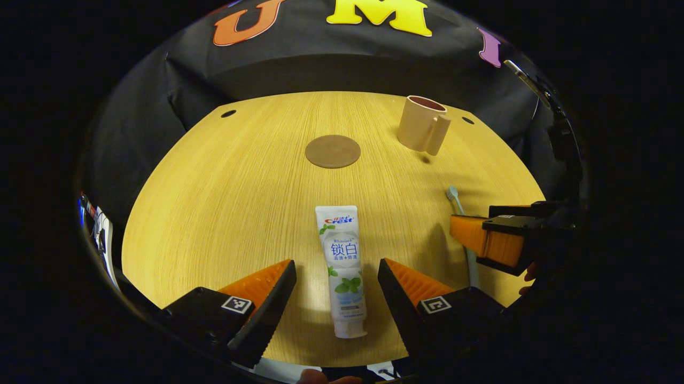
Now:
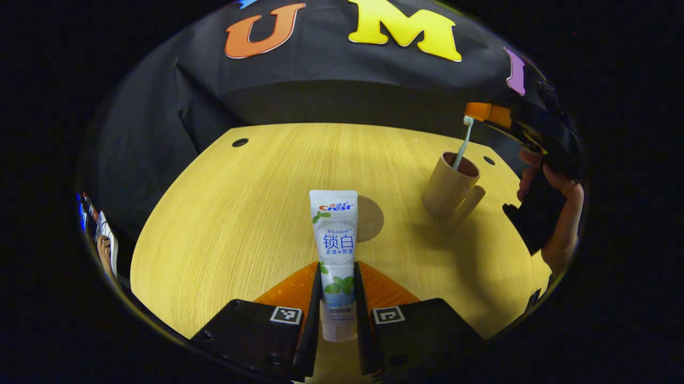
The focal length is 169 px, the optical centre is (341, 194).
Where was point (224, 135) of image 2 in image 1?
[212, 112]
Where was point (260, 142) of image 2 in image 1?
[246, 112]
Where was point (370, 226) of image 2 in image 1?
[347, 155]
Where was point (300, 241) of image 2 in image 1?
[282, 173]
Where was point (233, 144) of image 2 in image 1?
[221, 116]
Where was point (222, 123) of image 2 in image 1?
[209, 102]
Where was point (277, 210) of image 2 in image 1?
[262, 154]
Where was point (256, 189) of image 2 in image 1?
[244, 142]
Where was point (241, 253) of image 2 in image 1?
[227, 191]
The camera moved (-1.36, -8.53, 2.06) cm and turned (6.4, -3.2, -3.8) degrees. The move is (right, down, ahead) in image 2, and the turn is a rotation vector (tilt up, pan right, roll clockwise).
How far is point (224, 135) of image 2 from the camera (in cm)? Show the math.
In image 1: (212, 112)
Lens distortion: too large to triangulate
Depth ≈ 45.6 cm
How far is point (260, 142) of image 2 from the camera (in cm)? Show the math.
In image 1: (246, 112)
Lens distortion: too large to triangulate
Depth ≈ 41.1 cm
